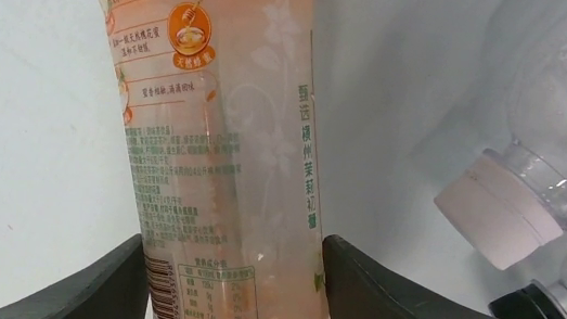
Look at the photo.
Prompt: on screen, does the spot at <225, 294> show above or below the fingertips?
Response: below

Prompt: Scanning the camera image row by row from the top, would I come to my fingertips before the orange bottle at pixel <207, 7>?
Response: no

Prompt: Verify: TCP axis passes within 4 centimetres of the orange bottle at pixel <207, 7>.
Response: no

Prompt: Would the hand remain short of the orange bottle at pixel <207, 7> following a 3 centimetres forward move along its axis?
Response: no

